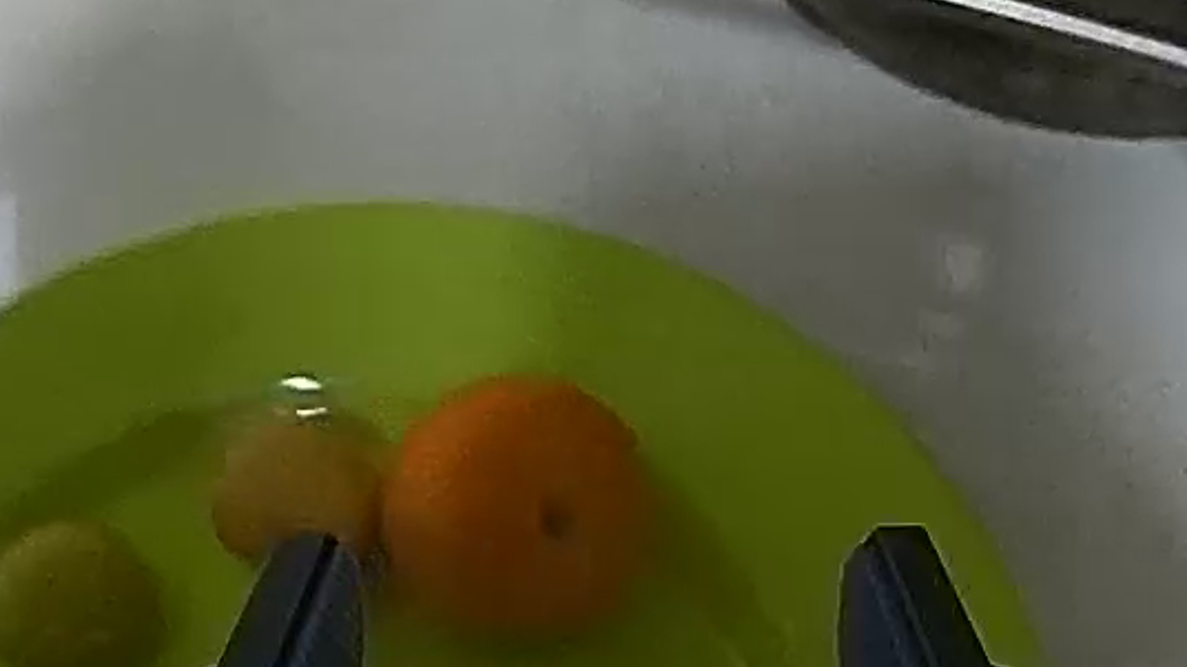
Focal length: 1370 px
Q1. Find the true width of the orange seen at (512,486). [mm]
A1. 42 millimeters

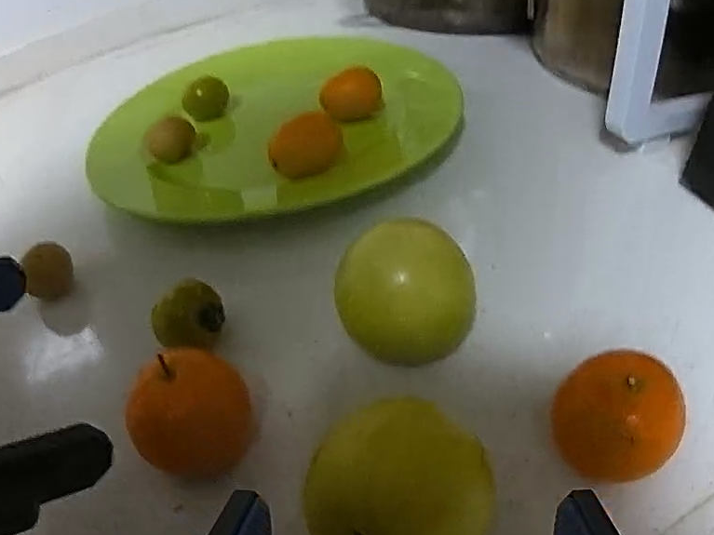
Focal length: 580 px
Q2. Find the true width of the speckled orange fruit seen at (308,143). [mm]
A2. 36 millimeters

